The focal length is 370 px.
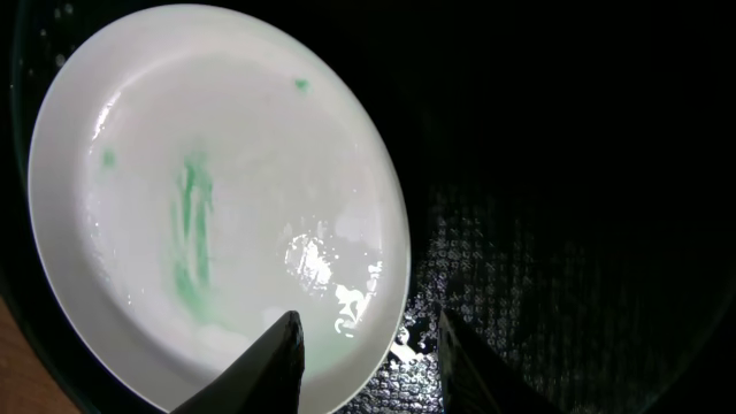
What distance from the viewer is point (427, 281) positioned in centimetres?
15.1

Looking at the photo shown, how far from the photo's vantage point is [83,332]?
18.9cm

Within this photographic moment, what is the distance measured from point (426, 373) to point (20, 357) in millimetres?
266

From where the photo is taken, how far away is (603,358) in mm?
138

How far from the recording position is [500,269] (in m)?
0.142

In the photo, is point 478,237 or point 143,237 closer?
point 478,237

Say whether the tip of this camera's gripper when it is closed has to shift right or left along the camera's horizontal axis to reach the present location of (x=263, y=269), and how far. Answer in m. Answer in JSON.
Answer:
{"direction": "left", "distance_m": 0.046}

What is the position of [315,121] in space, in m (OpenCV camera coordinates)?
(-0.019, -0.033, 0.147)

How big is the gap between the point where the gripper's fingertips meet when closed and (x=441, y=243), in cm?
6.3

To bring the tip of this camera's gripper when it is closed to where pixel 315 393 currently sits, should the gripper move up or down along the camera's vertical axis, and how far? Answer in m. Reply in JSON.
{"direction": "down", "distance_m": 0.049}

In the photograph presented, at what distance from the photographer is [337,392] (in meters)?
0.159

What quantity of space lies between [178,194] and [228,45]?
7.2cm

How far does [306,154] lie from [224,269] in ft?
0.230

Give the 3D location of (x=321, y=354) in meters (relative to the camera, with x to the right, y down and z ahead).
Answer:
(-0.020, 0.068, 0.169)

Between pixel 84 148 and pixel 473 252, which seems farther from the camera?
pixel 84 148

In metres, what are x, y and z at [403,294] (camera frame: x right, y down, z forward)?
(0.015, 0.035, 0.145)

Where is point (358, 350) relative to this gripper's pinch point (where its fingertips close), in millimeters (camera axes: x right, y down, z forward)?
(-3, 27, 65)

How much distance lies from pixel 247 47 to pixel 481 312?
0.139m

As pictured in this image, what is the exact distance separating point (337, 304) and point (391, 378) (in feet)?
0.133

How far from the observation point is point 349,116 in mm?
142

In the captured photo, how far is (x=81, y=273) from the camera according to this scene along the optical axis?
19.2 cm

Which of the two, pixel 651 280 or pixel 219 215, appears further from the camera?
pixel 219 215

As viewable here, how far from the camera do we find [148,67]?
161 millimetres

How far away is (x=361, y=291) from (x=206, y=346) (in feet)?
0.300

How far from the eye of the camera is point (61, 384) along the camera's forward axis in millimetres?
206
